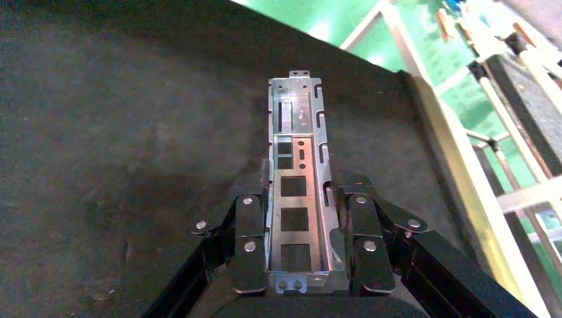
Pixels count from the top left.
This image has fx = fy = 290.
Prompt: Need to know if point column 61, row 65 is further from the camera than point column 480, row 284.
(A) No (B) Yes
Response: (B)

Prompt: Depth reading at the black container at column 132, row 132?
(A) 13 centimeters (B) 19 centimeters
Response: (B)

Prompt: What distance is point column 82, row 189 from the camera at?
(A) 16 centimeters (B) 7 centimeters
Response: (A)

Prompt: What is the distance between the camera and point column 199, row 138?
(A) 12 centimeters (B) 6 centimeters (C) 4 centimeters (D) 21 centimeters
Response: (D)

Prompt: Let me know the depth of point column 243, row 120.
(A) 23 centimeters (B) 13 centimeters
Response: (A)

